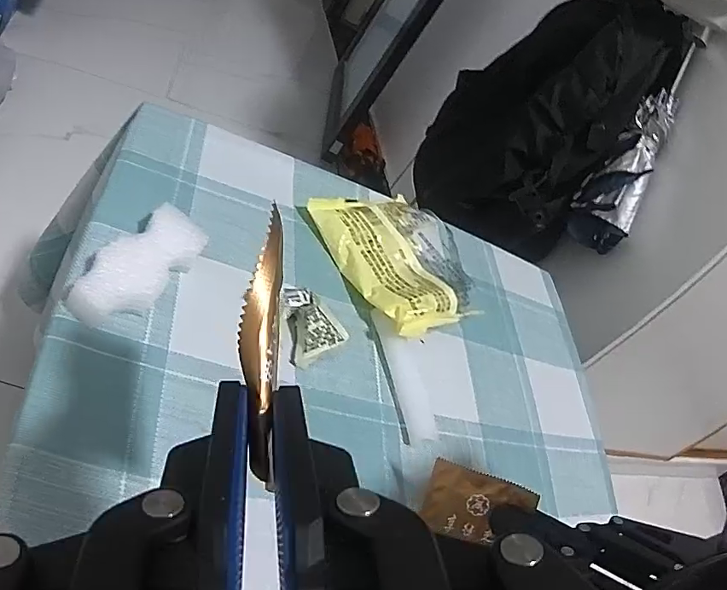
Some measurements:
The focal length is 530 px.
pixel (213, 141) distance to camera - 14 in.
closer to camera (pixel (408, 79) vs pixel (84, 419)) - Pixel (84, 419).
lens-to-pixel (671, 279) distance - 22 in.
estimated 3D distance, pixel (90, 31) to pixel (213, 141) - 41 in.
camera-to-pixel (321, 417) distance - 11 in.
pixel (90, 31) depth estimate - 42 in.
